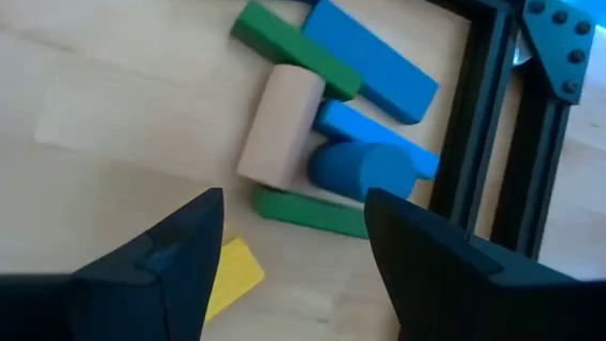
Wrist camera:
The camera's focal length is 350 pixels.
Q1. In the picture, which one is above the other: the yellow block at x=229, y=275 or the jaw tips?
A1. the jaw tips

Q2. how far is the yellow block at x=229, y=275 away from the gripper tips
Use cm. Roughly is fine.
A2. 10

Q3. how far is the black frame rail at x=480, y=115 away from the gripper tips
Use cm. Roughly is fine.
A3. 18

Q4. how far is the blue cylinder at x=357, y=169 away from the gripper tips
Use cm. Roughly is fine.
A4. 6

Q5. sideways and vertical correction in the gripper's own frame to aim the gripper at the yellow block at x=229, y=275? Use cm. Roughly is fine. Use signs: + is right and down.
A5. (-3, 8)

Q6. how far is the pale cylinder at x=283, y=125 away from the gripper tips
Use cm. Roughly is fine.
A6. 8

